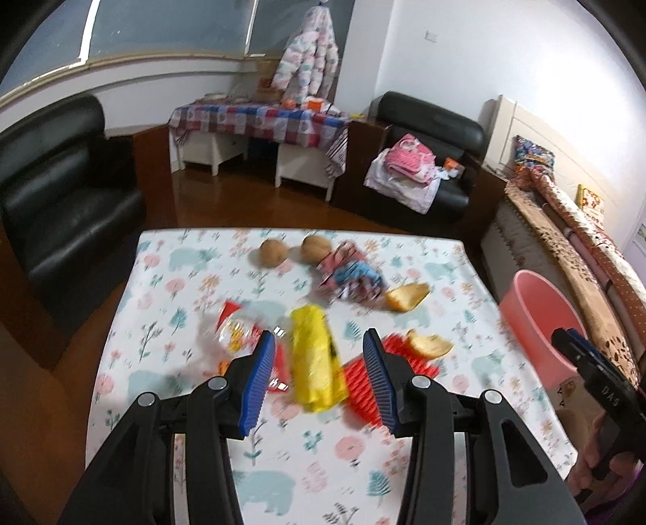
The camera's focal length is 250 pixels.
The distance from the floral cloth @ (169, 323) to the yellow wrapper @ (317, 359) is 15.2 cm.
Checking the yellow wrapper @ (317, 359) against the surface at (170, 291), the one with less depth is the yellow wrapper @ (317, 359).
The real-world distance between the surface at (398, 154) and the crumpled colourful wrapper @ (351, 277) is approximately 119.4 cm.
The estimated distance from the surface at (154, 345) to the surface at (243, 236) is 18.2 cm.
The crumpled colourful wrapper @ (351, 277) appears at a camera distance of 25.4 cm.
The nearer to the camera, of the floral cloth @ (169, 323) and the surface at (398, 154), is the floral cloth @ (169, 323).
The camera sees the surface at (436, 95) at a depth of 135.3 cm.
